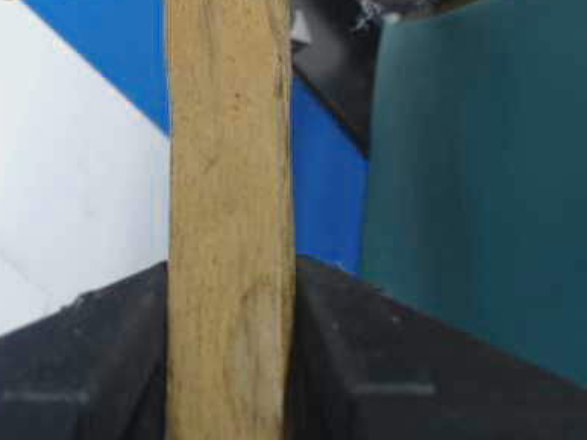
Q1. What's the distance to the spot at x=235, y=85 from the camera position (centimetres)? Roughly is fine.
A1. In camera coordinates, the spot at x=235, y=85 has a depth of 14cm.

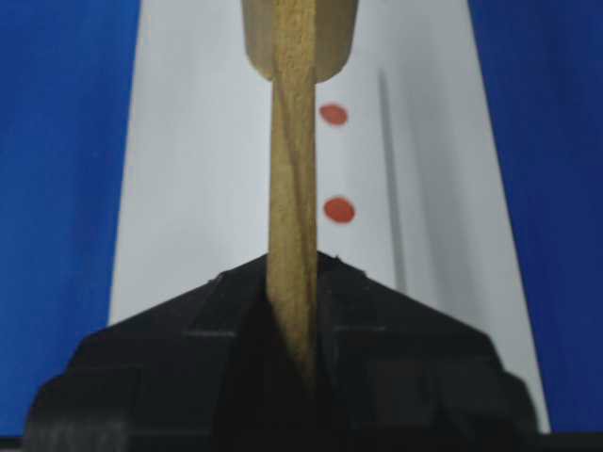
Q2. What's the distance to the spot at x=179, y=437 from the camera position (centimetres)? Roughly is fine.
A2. In camera coordinates, the spot at x=179, y=437 has a depth of 6cm.

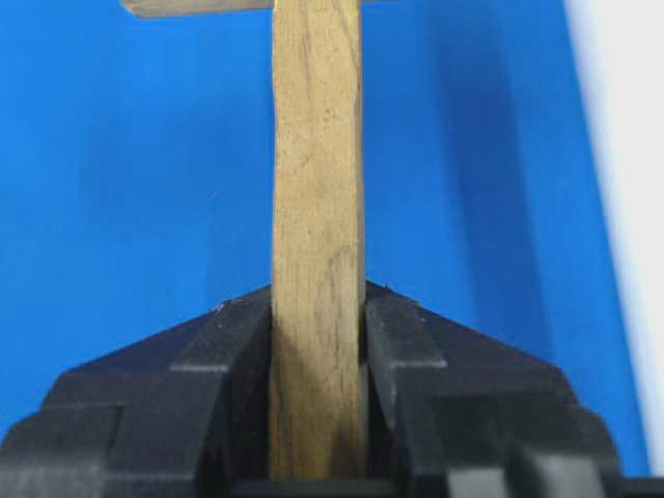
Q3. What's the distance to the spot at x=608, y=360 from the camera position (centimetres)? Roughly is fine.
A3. In camera coordinates, the spot at x=608, y=360 has a depth of 23cm.

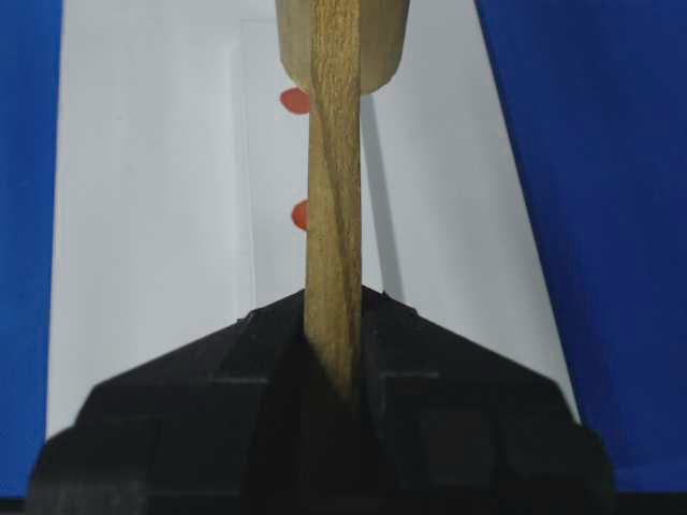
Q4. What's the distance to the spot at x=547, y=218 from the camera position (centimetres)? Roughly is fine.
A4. In camera coordinates, the spot at x=547, y=218 has a depth of 35cm.

